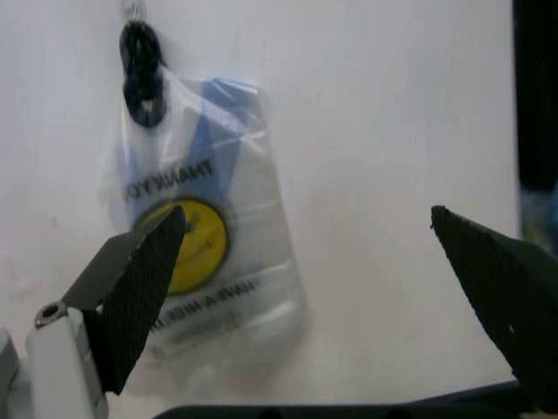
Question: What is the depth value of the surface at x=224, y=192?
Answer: 449 mm from the camera.

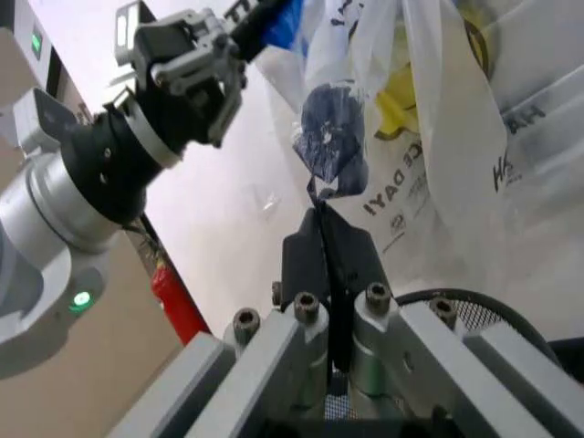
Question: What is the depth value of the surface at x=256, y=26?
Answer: 216 mm from the camera.

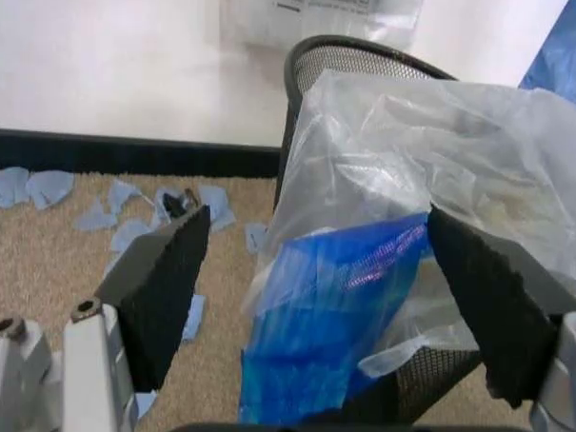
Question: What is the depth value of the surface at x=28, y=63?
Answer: 383 mm from the camera.

